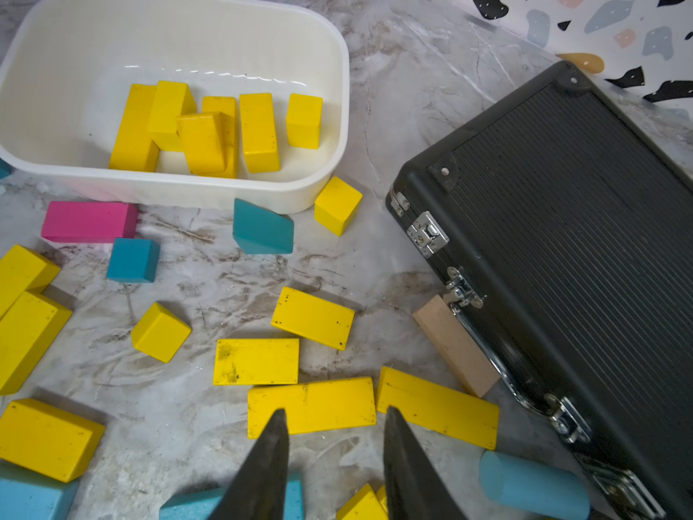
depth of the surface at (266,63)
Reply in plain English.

The surface at (266,63) appears at a camera distance of 27.8 centimeters.

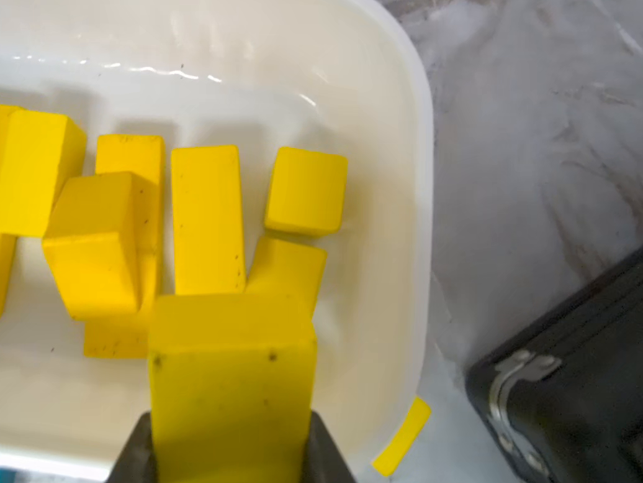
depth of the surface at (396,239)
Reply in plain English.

The surface at (396,239) appears at a camera distance of 15.6 centimeters.

